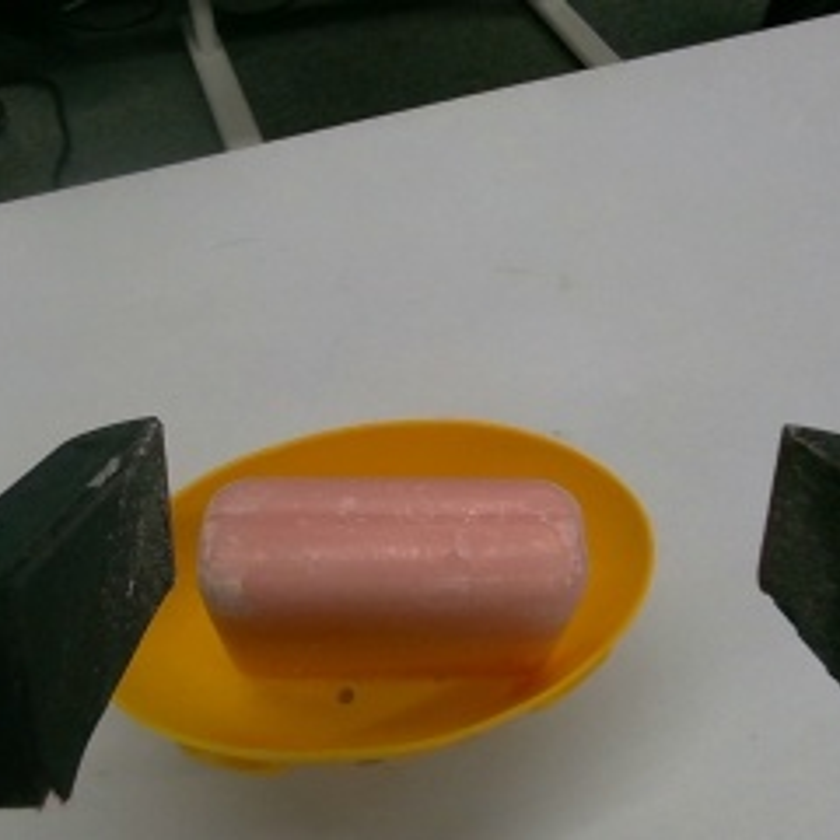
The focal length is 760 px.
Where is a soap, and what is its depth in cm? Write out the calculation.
Location: (369, 575)
Opposite edges: (197, 577), (586, 577)
Size in the image = 586 - 197 = 389 px
Physical size ≈ 7.5 cm
Distance = focal length * physical size / size in the image = 760 * 7.5 / 389 = 14.7 cm
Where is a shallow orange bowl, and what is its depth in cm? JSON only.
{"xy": [250, 722], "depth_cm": 17.5}
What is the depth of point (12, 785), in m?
0.066
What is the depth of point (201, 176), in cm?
32.5
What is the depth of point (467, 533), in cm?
14.7
